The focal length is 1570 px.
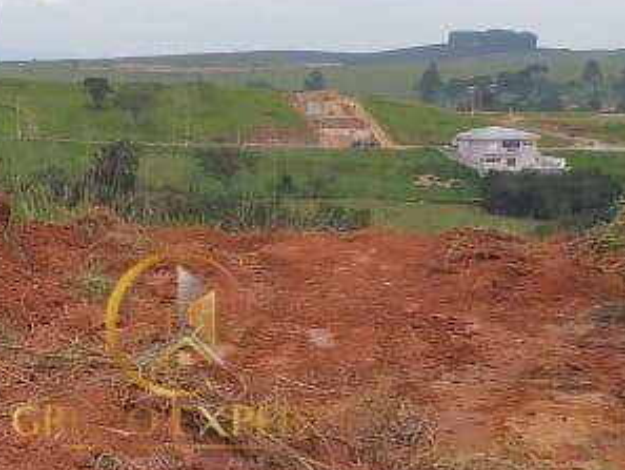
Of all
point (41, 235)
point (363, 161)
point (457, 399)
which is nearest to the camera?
point (457, 399)

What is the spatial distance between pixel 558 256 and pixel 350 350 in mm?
2784

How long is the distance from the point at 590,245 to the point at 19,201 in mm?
4057

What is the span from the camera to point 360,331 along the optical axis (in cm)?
793

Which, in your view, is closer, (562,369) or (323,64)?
(562,369)

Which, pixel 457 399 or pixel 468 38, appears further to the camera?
pixel 468 38

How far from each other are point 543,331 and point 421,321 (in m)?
0.66

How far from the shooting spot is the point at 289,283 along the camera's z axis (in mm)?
9516

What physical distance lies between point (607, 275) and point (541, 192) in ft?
6.46

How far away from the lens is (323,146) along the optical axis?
13450 millimetres

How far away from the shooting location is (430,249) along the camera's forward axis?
10.3m

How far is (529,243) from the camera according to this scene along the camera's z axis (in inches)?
413

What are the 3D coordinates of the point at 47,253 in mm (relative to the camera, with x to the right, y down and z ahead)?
(-1784, 125, 10503)

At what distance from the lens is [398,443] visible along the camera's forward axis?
4733mm

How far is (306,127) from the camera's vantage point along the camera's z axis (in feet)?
46.9

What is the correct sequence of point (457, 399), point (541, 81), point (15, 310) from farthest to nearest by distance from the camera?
point (541, 81)
point (15, 310)
point (457, 399)

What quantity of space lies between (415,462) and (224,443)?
0.76 m

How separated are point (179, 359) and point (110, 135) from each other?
33.6ft

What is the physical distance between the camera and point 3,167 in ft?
36.8

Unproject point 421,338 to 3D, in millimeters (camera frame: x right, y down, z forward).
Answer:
(523, 501, 7732)

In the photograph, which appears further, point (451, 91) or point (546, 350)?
point (451, 91)

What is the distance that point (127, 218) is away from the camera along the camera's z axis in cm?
1197

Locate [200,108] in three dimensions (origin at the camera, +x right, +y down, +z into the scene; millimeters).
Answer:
(-1113, -1256, 15706)
